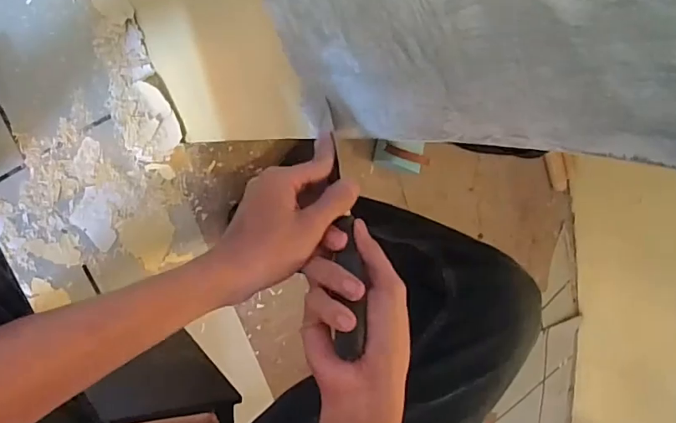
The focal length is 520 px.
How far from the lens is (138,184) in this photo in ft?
2.56

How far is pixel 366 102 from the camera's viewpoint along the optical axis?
386mm

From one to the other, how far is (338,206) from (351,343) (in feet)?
0.33

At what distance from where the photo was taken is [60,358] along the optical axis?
0.814ft

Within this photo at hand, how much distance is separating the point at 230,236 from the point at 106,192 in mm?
519

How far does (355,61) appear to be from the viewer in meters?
0.37

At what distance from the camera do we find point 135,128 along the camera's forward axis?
2.515ft

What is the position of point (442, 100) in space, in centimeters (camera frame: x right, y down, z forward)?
(7.0, -7.1, 32.4)

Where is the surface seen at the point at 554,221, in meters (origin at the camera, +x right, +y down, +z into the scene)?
(0.632, 0.008, 1.389)

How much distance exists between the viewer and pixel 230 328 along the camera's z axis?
0.87 m

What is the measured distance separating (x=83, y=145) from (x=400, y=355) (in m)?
0.62

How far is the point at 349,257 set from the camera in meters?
0.36

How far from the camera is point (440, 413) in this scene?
443 mm

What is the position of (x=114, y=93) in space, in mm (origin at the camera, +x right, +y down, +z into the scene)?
(-338, -195, 744)

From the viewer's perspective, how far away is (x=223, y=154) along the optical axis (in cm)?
85.6

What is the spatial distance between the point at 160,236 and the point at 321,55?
0.52 meters
